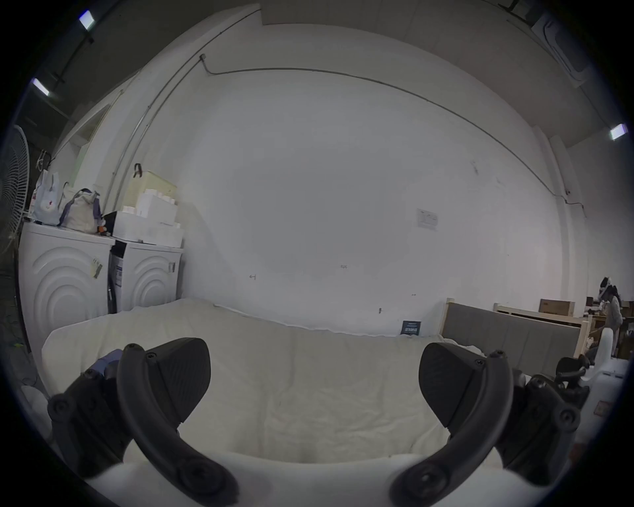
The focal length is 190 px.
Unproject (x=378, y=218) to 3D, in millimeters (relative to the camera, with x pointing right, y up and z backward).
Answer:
(475, 280, -1397)

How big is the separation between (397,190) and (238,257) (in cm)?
138.4

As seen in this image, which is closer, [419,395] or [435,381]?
[435,381]

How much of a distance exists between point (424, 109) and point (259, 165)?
1.999 m

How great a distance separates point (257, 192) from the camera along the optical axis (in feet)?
4.522

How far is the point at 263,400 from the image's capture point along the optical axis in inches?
16.32

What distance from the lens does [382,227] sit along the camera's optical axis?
1.393 metres

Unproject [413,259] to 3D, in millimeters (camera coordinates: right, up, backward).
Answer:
(777, -44, -1382)

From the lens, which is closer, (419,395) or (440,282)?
(419,395)

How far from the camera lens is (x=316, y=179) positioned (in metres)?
1.402

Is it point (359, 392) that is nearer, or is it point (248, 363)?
point (359, 392)

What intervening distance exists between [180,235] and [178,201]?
1.312 feet

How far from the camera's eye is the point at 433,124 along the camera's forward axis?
151.3 cm

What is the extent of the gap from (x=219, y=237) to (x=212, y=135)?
1.060 metres

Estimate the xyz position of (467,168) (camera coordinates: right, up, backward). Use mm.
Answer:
(1663, 946, -1488)

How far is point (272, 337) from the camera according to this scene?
0.899m

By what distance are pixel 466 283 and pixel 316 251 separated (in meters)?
1.437

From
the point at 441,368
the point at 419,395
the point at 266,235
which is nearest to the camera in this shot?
the point at 441,368

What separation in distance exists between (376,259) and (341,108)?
1493 millimetres

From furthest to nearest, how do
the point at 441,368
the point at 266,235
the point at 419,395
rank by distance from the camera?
the point at 266,235
the point at 419,395
the point at 441,368

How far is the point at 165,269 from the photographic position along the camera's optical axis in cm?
101.6

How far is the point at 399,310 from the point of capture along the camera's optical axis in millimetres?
1342

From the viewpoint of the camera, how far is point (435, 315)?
134.7 centimetres
